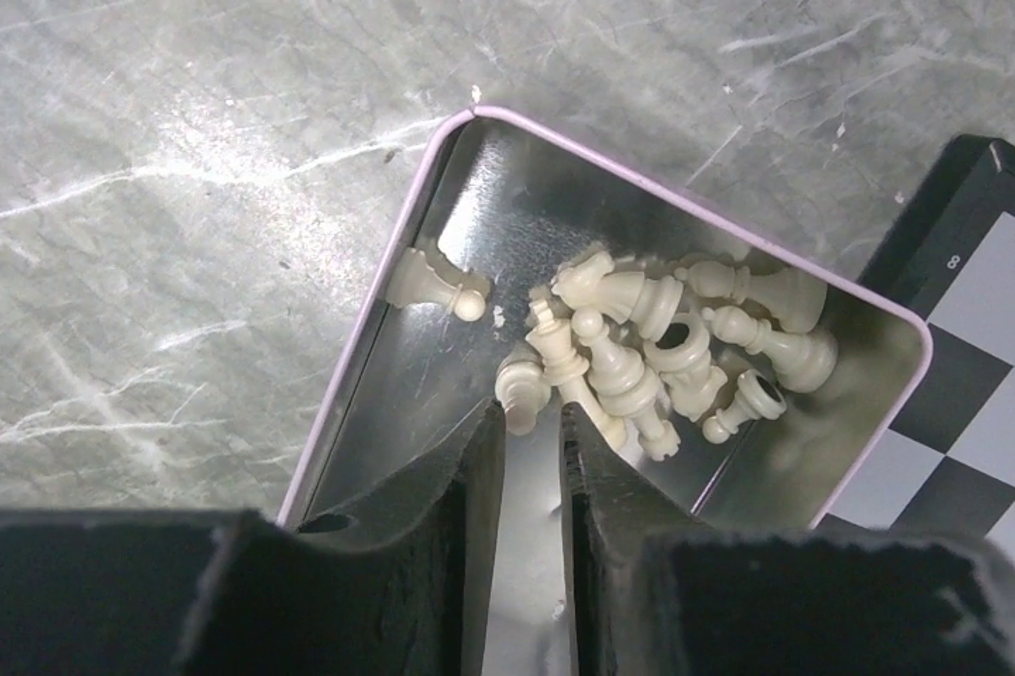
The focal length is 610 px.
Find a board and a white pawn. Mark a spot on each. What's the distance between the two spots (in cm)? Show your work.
Board: at (1011, 461), depth ≈ 18.2 cm
White pawn: at (804, 352), depth ≈ 16.1 cm
Difference across the image ≈ 7.9 cm
Depth difference = 18.2 - 16.1 = 2.1 cm
Straight-line distance = √(difference across the image² + depth difference²) = √(7.9² + 2.1²) = 8.2 cm
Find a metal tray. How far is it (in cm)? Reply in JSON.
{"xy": [518, 197], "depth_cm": 15.9}
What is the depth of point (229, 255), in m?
0.163
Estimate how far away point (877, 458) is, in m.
0.179
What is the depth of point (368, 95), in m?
0.152
